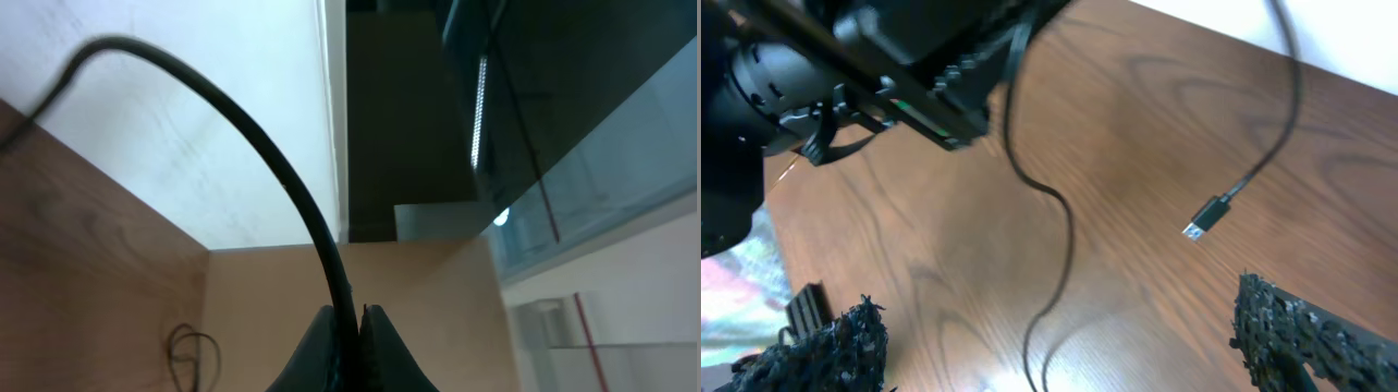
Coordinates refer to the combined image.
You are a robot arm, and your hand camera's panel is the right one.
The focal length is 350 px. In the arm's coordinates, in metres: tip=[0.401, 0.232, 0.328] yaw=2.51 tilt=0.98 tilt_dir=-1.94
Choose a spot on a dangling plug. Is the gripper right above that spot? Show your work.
Dangling plug: pixel (1204, 221)
Spot straight below the gripper: (1163, 370)
Error right in the image ≈ 0.068 m
Error up in the image ≈ 0.150 m
Image right, in the arm's axes = (cos(yaw), sin(yaw)) = (cos(2.51), sin(2.51)) = (-0.807, 0.590)
Image up, in the arm's axes = (-sin(yaw), cos(yaw)) = (-0.590, -0.807)
Move = error right · image right + error up · image up = 0.068 · (-0.807, 0.590) + 0.150 · (-0.590, -0.807) = (-0.143, -0.081) m
New position = tip + move = (0.401, 0.232) + (-0.143, -0.081) = (0.258, 0.151) m
Length of the move = √((-0.143)² + (-0.081)²) = 0.164 m
Lined up (within 0.02 m)? 0.164 ≥ 0.02, so no
